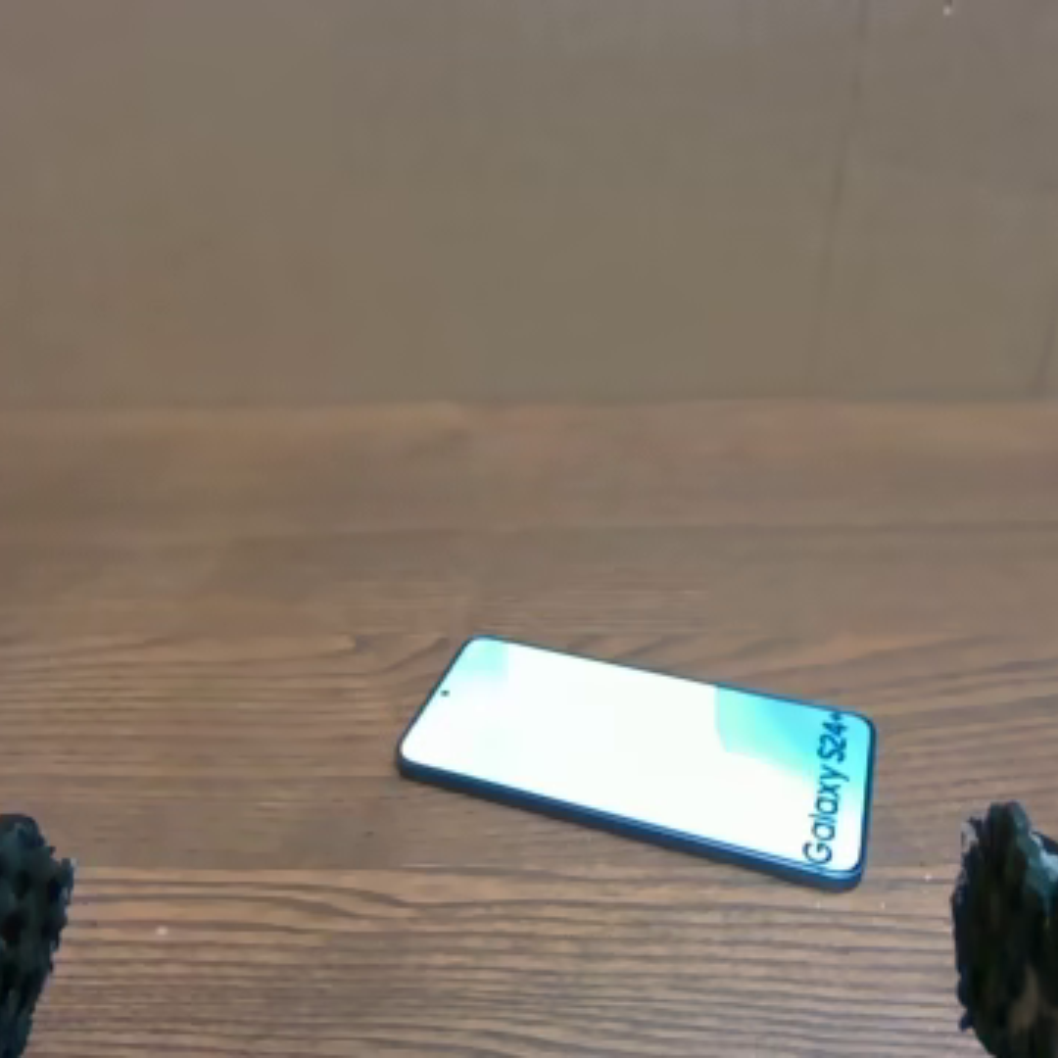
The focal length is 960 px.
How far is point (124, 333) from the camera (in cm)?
61.2
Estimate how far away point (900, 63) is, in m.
0.524
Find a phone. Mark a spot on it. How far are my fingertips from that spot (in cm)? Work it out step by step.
Where the fingertips would meet: at (513, 868), depth ≈ 9.5 cm
Phone: at (712, 768), depth ≈ 32.2 cm
Ahead = object depth - fingertip depth = 32.2 - 9.5 = 22.7 cm
Right of the fingertips ≈ 6.5 cm
Down from the fingertips ≈ 4.6 cm
Total distance = √(ahead² + right² + down²) = √(22.7² + 6.5² + 4.6²) = 24.1 cm
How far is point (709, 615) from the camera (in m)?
0.413
